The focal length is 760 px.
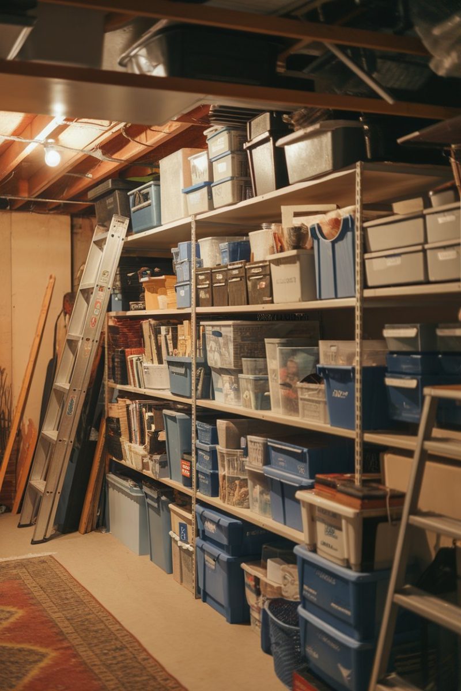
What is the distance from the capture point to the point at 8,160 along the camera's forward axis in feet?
18.6

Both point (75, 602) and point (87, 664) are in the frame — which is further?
point (75, 602)

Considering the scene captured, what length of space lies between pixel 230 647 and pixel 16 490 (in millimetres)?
3512

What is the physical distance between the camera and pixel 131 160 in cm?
539

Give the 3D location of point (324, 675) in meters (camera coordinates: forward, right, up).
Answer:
(3.15, 0.39, -1.36)

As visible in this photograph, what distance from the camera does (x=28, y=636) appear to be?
13.3 feet

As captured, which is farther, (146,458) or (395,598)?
(146,458)

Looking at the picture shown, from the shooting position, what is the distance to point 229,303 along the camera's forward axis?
4.32 meters

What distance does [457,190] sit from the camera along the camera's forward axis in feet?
9.60

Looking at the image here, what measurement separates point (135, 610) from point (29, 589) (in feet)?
2.52

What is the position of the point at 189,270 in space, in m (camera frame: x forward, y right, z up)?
(4.83, -0.26, 0.48)

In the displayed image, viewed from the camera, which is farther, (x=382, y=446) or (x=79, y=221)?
(x=79, y=221)

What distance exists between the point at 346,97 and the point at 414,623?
6.92ft

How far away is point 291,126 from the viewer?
3648 millimetres

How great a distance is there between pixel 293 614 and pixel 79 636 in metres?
1.19

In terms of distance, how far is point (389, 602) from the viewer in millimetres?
2717

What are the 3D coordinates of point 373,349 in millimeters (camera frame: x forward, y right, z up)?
(3258, 611, -18)

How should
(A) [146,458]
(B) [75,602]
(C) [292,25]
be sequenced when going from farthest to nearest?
1. (A) [146,458]
2. (B) [75,602]
3. (C) [292,25]

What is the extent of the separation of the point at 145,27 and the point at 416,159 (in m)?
1.24

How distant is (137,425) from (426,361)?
10.3 feet

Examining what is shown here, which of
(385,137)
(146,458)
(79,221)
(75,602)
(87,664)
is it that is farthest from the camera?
(79,221)

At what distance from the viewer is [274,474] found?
12.5 feet

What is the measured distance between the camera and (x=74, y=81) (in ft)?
8.57
